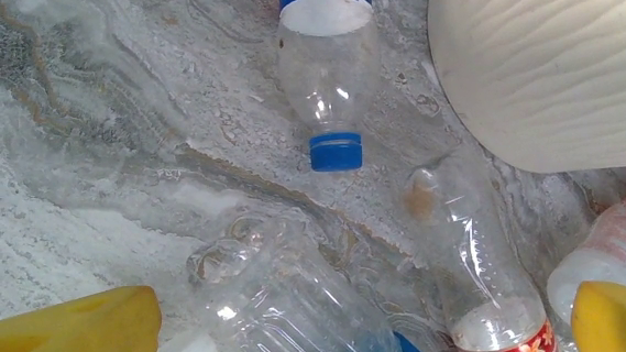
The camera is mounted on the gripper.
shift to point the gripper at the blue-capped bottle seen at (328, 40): 0.020 meters left, 0.020 meters up
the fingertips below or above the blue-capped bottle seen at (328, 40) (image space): below
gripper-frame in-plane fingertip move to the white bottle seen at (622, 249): 0.200 meters right, 0.142 meters down
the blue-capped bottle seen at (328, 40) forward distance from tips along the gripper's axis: 0.180 meters
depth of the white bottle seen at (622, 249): 0.329 meters
